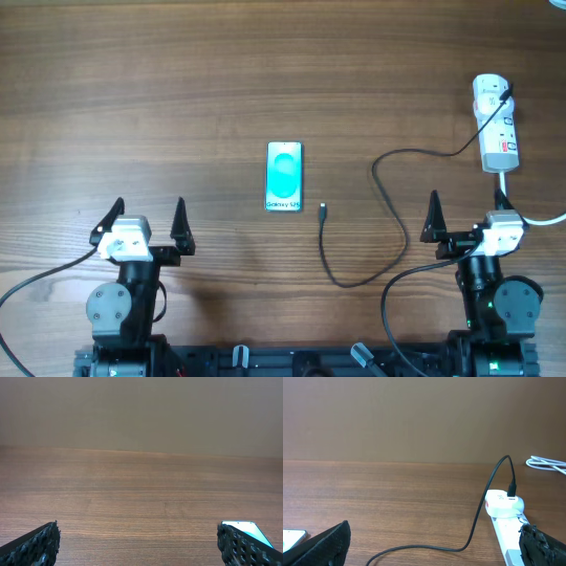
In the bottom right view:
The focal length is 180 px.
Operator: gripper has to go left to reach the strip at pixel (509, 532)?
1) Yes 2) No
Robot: 2
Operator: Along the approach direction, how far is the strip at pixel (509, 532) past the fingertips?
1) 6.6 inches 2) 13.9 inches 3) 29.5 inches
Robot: 1
